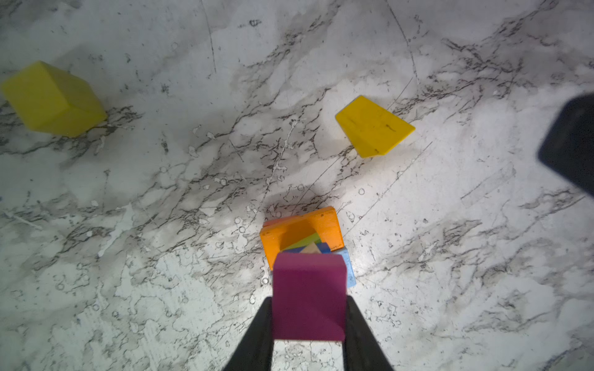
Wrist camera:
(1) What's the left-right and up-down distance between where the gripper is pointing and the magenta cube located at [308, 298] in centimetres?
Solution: right by 0.2 / up by 1.4
